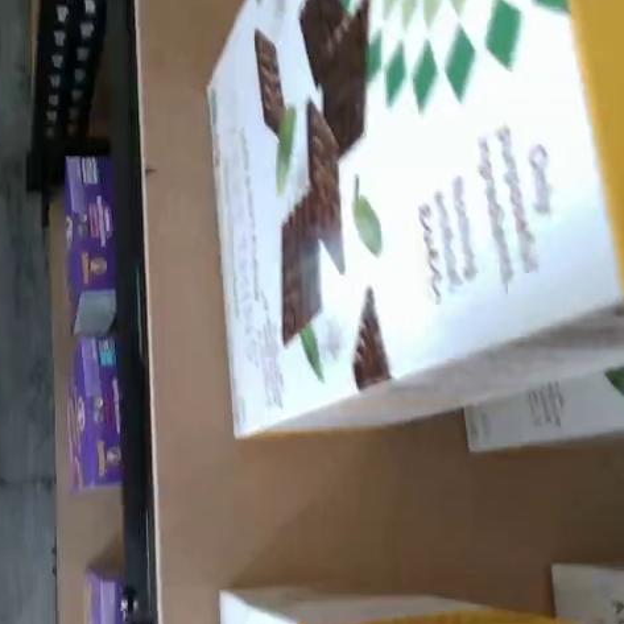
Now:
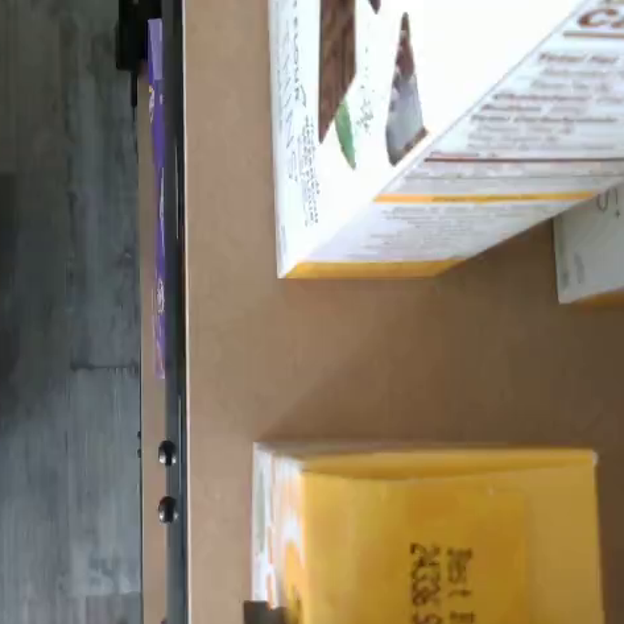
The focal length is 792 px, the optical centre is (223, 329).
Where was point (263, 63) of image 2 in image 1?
[214, 252]
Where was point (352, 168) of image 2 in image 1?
[320, 379]
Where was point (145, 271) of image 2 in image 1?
[61, 388]
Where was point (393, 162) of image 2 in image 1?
[360, 388]
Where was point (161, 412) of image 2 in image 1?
[77, 526]
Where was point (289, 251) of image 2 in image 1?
[248, 420]
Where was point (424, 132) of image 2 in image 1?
[389, 377]
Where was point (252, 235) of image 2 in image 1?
[212, 401]
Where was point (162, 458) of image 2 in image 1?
[124, 603]
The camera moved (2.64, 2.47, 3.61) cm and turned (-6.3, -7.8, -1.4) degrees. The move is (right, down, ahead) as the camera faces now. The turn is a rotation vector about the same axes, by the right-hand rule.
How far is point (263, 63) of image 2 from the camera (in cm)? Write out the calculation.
Same point in image 1: (214, 252)
Lens distortion: small
With the camera's turn undone = (214, 252) rotated by (6.3, 7.8, 1.4) degrees = (326, 163)
Parallax in y = 163 - 63 = 100 px
Pixels from centre = 163 - 329 = -166 px
Depth = (focal length · move down - pixels from centre · move ahead) / parallax = (792 · 2.47 - (-166) · 3.61) / 100 = (1956.24 - (-599.26)) / 100 = 2555.5 / 100 = 25.6 cm
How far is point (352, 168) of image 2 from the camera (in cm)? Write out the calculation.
Same point in image 1: (320, 379)
Lens distortion: small
With the camera's turn undone = (320, 379) rotated by (6.3, 7.8, 1.4) degrees = (432, 296)
Parallax in y = 296 - 168 = 128 px
Pixels from centre = 296 - 329 = -33 px
Depth = (focal length · move down - pixels from centre · move ahead) / parallax = (792 · 2.47 - (-33) · 3.61) / 128 = (1956.24 - (-119.13)) / 128 = 2075.37 / 128 = 16.2 cm
